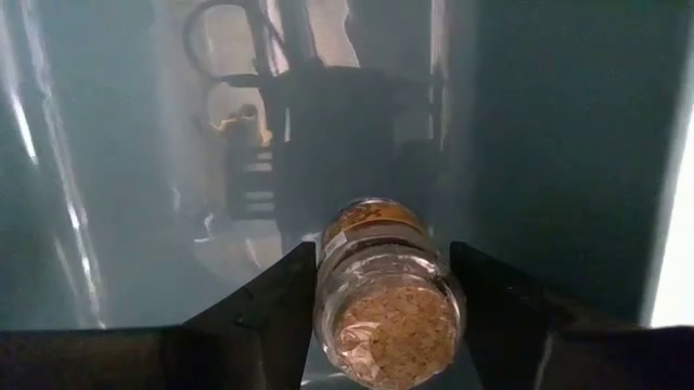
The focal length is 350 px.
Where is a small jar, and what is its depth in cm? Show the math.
Location: (388, 315)
Edge pixels: (316, 334), (442, 260)
Apparent size = sqrt((442 - 316)^2 + (334 - 260)^2) = 146 px
True size: about 3.6 cm
Distance = focal length * true size / apparent size = 350 * 3.6 / 146 = 8.6 cm
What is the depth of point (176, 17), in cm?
11.7
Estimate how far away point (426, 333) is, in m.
0.080
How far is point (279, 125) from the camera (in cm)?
12.6
